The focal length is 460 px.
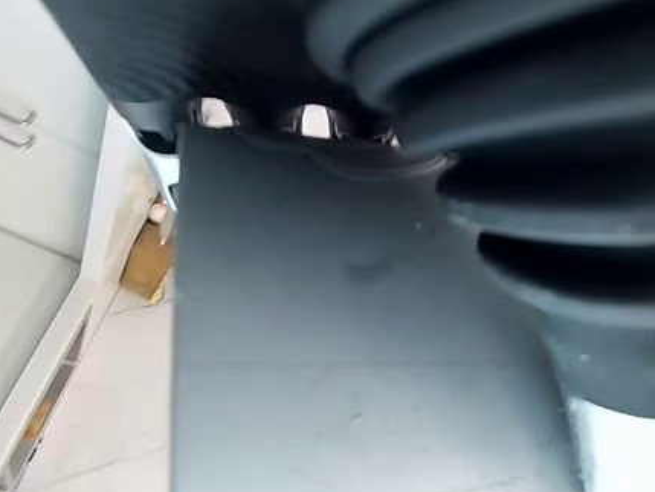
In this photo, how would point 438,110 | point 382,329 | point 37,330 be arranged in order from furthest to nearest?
point 37,330 → point 382,329 → point 438,110

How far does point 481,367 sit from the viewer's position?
78 millimetres

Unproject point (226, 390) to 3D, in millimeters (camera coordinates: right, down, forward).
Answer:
(-15, 22, 73)

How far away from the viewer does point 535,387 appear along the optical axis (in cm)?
7.8

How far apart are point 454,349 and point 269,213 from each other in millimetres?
40

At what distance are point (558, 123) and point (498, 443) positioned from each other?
0.055 metres

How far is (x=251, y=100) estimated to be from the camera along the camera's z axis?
8.9cm

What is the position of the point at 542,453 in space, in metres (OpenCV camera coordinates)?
(0.038, 0.037, 0.075)

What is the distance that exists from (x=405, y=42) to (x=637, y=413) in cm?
5.8

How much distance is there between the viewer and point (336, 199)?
8.6 cm

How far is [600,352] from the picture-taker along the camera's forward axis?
0.190 feet

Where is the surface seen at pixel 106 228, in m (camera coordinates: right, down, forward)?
(-0.453, -0.032, 1.060)

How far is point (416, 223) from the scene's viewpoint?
8.5cm

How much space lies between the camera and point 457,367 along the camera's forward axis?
77 millimetres

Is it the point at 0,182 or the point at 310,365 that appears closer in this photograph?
the point at 310,365

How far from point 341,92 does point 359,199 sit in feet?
0.063

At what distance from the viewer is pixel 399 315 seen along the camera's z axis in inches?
3.11

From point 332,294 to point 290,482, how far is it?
30 mm

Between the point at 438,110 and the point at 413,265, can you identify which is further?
the point at 413,265

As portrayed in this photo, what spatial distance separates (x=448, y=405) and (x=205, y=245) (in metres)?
0.049

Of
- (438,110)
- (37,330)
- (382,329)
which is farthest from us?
(37,330)

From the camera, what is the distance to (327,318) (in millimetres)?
78

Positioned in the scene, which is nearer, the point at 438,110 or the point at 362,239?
the point at 438,110
